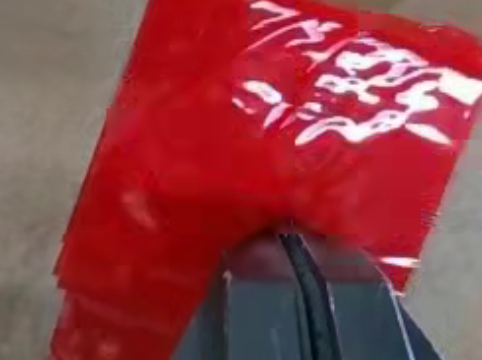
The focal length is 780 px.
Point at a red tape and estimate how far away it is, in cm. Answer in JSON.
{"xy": [268, 109], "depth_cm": 9.7}
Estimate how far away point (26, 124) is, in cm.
10.2
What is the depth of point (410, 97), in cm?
9.8
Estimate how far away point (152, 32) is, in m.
0.093
